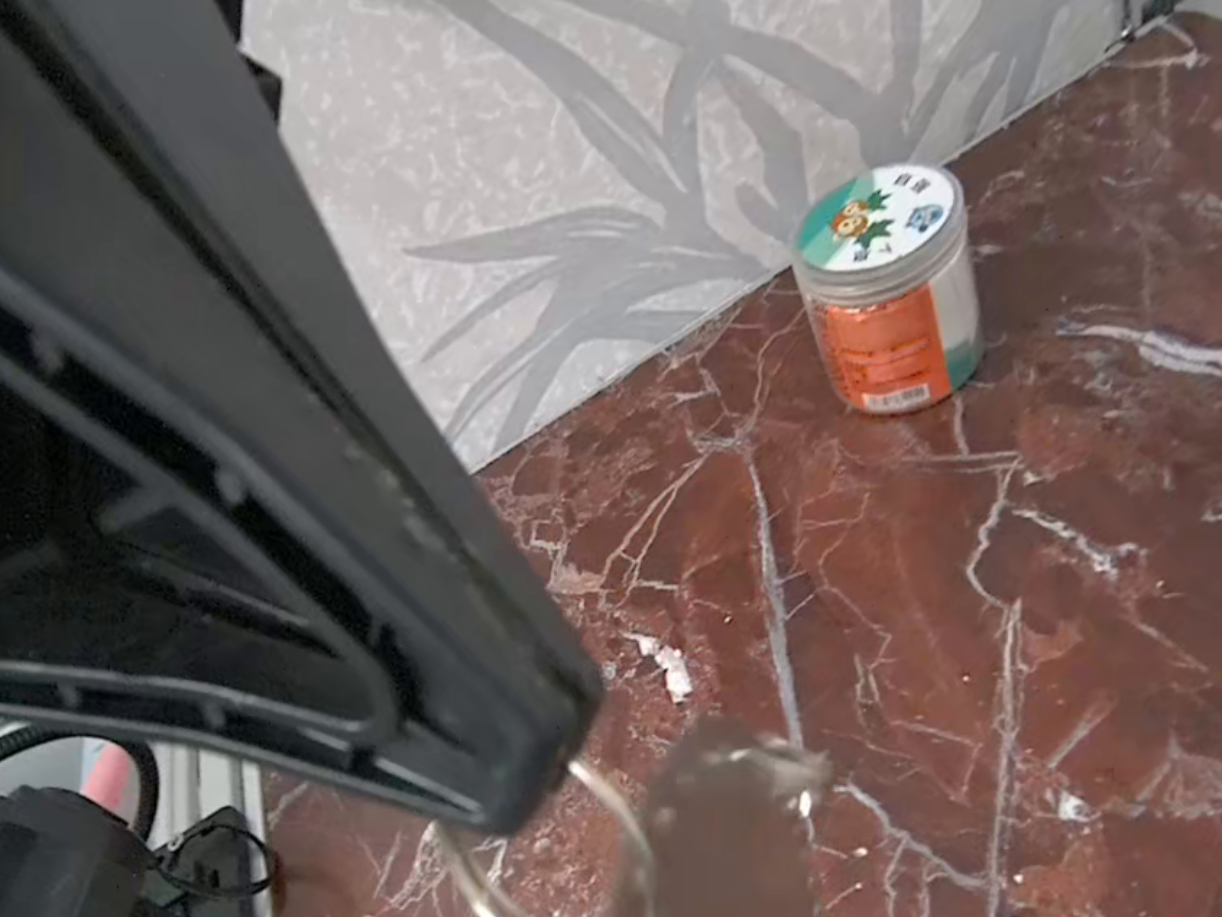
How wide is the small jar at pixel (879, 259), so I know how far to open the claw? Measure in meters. That'd be about 0.079 m.
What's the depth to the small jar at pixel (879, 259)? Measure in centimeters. 46.0 cm from the camera.
